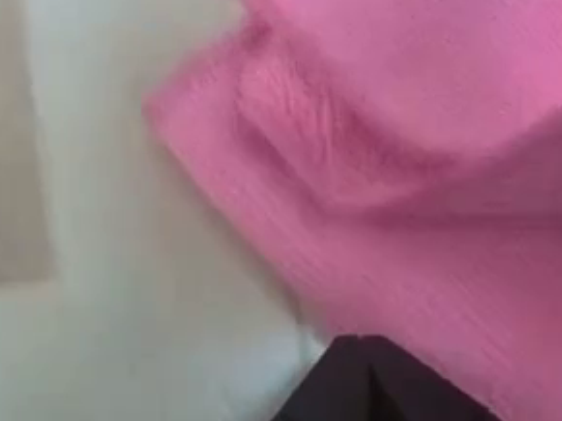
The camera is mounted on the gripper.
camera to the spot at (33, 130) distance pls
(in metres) Estimated at 0.13 metres.
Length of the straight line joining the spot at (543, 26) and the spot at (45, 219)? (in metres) Close to 0.12 metres.
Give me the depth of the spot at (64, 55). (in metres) Estimated at 0.14 metres.
